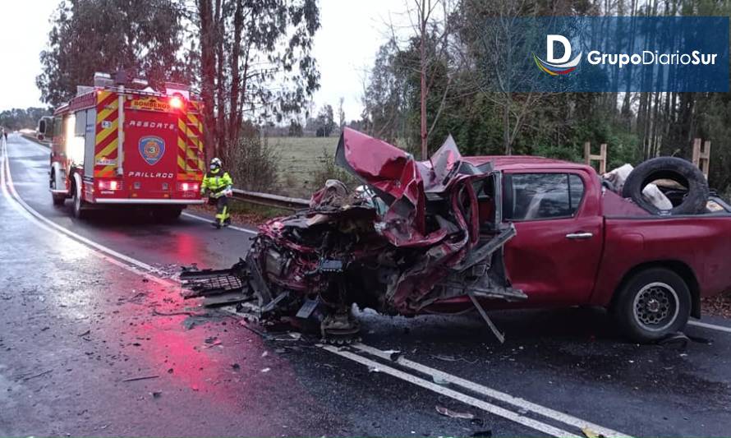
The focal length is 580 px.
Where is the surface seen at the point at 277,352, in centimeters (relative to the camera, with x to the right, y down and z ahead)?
(-78, 118, 511)

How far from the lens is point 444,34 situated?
11516 mm

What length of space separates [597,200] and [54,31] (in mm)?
50620

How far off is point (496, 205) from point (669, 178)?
2114mm

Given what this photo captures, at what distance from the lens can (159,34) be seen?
858 inches

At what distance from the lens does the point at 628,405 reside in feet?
13.7

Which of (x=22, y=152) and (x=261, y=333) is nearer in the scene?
(x=261, y=333)

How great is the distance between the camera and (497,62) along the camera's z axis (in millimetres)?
11359

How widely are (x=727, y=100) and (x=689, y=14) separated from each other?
11.8 feet

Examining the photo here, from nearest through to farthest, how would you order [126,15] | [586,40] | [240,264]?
1. [240,264]
2. [586,40]
3. [126,15]

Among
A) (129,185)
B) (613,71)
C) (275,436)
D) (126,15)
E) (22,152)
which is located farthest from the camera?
(22,152)

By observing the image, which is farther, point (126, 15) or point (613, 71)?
point (126, 15)

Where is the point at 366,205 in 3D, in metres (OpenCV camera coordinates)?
(0.01, -0.11, 4.99)

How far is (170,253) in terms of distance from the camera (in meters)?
9.67

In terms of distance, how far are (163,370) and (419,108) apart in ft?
50.1

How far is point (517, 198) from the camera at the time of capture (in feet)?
17.6

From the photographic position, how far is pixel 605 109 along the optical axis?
20.8m

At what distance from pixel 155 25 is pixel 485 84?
14.4 m

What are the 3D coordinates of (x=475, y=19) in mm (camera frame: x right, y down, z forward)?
(2283, -4124, 11938)

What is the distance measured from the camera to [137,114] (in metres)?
13.1

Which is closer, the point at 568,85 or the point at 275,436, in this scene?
the point at 275,436

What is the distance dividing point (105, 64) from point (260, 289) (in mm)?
25035

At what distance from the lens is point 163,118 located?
13.5m
